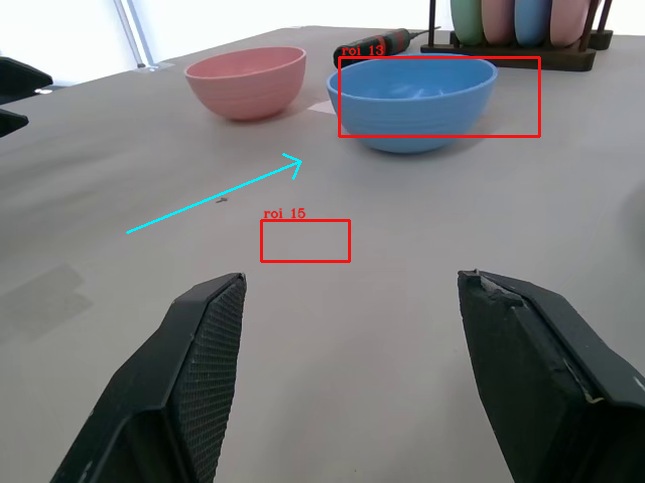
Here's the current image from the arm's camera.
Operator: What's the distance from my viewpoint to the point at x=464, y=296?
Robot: 9.8 centimeters
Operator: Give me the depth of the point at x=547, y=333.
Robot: 6.7 centimeters
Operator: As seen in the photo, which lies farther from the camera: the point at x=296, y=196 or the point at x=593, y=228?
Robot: the point at x=296, y=196
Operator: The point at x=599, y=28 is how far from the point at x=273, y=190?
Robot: 45.7 centimeters
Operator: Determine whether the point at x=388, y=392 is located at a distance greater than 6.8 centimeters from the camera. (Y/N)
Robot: Y
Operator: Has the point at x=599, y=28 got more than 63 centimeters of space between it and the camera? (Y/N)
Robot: N
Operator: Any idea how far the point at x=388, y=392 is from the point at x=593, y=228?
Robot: 16.9 centimeters
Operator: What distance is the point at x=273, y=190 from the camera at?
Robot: 30.3 centimeters
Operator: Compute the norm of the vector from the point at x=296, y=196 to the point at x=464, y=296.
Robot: 20.6 centimeters
